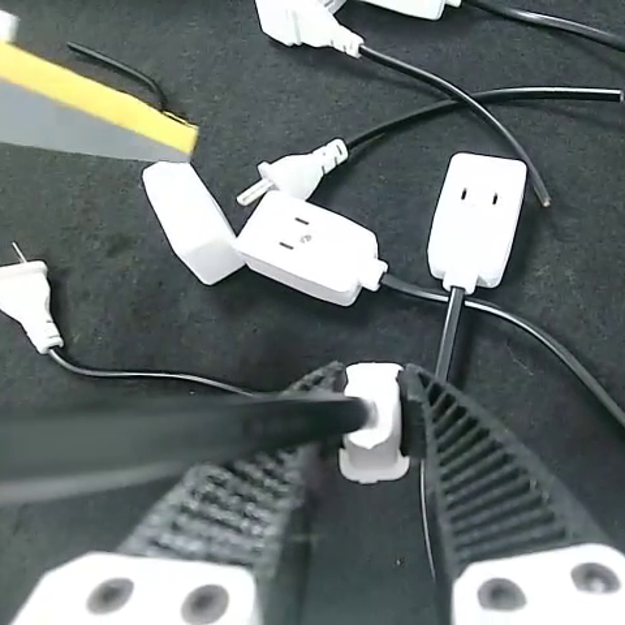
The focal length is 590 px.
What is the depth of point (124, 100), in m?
0.17
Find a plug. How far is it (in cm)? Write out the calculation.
Position in the image: (375, 436)
Opposite edges: (366, 364), (376, 482)
Span in pixels = sqrt((376 - 366)^2 + (482 - 364)^2) = 118 px
Real span ≈ 2.6 cm
Depth = focal length * real span / span in pixels = 590 * 2.6 / 118 = 13.0 cm
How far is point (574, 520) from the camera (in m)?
0.09
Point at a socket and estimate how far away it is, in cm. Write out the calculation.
Position in the image: (478, 219)
Opposite edges: (434, 214), (514, 232)
Span in pixels = sqrt((514 - 434)^2 + (232 - 214)^2) = 82 px
Real span ≈ 3.1 cm
Depth = focal length * real span / span in pixels = 590 * 3.1 / 82 = 22.3 cm
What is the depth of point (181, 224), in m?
0.22
